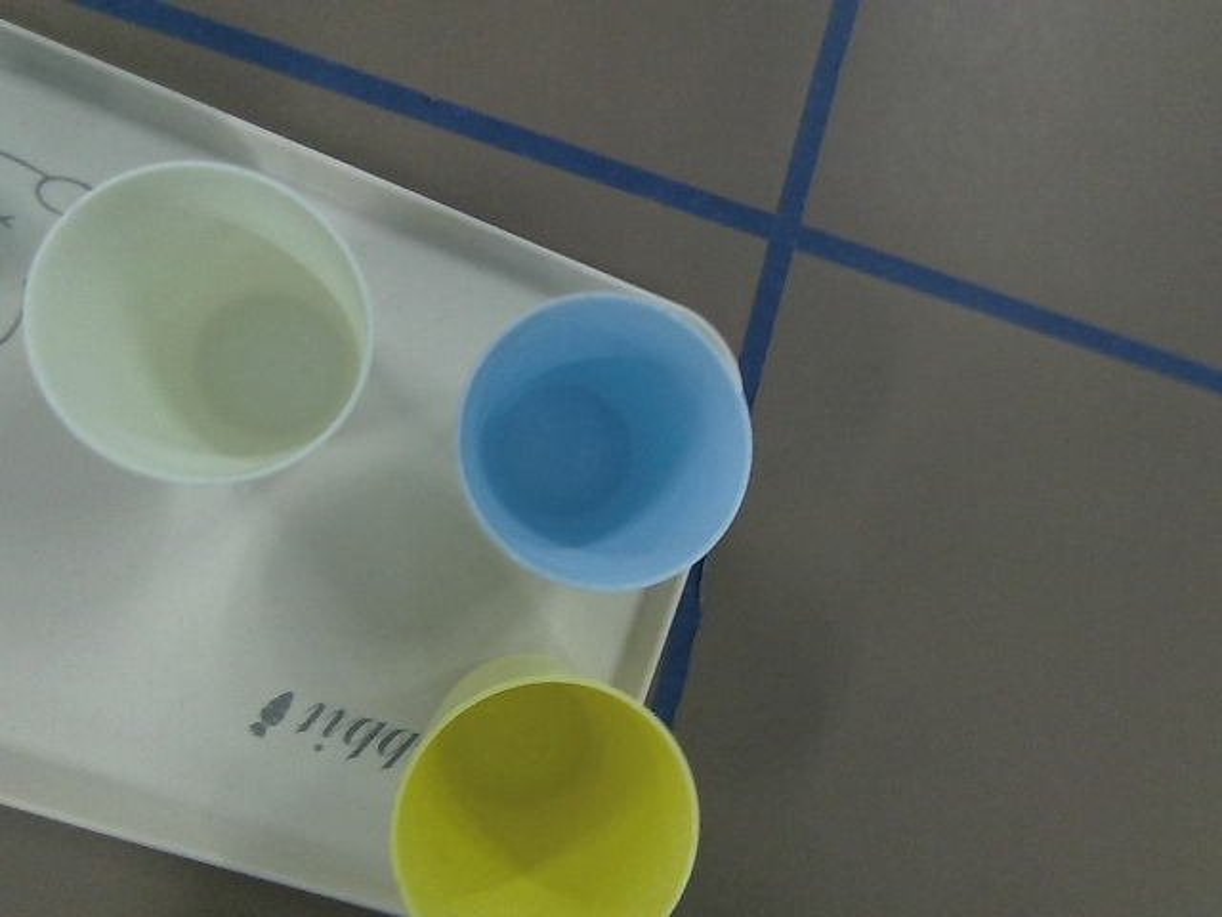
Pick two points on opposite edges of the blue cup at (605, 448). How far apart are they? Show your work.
Actual size ≈ 7.4 cm
Edge pixels: (605, 293), (605, 589)
Apparent size = 589 - 293 = 296 px
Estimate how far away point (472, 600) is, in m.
0.294
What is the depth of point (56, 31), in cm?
27.8
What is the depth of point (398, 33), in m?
0.298
